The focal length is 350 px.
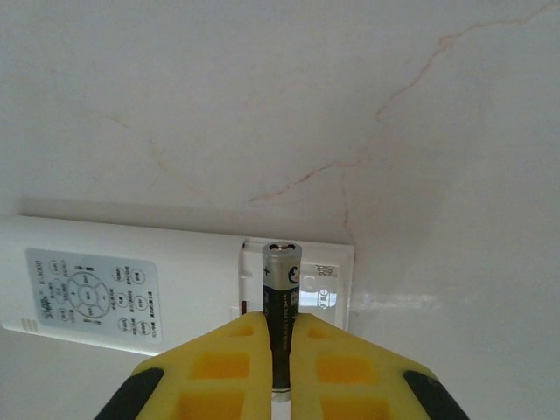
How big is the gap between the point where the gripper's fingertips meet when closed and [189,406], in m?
0.039

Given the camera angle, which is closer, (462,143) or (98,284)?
(462,143)

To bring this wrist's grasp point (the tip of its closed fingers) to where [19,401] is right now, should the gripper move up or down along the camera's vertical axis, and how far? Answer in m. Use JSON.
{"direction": "down", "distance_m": 0.072}

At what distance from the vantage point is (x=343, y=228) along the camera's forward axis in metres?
0.124

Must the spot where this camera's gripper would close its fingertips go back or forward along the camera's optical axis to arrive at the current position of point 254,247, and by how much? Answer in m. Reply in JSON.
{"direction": "forward", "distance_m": 0.031}

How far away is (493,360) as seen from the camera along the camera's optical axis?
122 mm

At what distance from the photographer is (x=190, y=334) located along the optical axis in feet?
0.425

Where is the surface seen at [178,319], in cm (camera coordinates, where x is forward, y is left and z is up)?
(12.9, 3.7, -4.1)

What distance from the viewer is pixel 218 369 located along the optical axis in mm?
71

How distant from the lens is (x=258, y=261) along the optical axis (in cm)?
12.3

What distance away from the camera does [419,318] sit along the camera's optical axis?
125 millimetres

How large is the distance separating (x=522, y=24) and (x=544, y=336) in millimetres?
100

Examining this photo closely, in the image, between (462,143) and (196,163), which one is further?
(196,163)

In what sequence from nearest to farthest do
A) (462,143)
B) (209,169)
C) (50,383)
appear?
(462,143), (209,169), (50,383)

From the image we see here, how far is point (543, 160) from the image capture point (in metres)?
0.104

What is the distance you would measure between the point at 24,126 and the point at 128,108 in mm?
52

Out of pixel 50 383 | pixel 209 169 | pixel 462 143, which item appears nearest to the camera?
pixel 462 143

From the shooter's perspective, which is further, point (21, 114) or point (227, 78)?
point (21, 114)

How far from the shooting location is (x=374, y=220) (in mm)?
120

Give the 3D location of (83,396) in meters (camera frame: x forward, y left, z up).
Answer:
(0.176, 0.101, -0.096)

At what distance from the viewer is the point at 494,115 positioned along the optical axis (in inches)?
4.11

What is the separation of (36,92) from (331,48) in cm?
12.0

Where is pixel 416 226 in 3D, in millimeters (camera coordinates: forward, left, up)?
(117, -47, -6)

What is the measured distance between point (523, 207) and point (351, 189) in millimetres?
54

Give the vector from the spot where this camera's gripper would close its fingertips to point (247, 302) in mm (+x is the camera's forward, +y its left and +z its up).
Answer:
(31, 13, 0)

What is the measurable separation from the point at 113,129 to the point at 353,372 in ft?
0.401

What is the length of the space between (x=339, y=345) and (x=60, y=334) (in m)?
0.129
